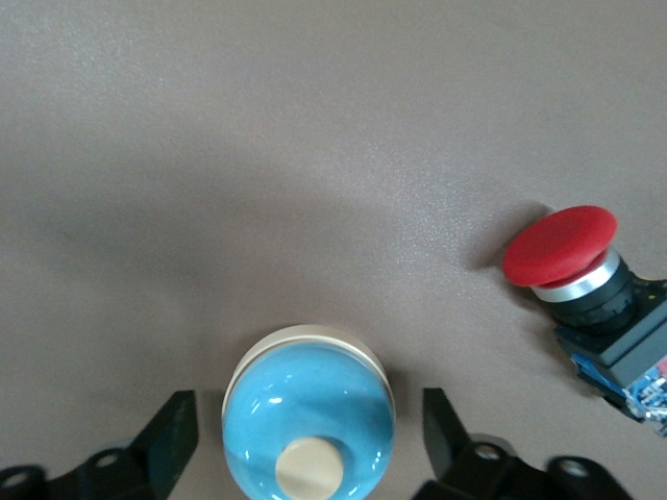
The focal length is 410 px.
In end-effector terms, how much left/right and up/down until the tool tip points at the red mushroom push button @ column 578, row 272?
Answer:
Right 8.9cm, up 5.7cm.
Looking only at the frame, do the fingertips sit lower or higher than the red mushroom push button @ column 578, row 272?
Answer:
Lower.
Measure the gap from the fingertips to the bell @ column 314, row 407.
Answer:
4.3cm.
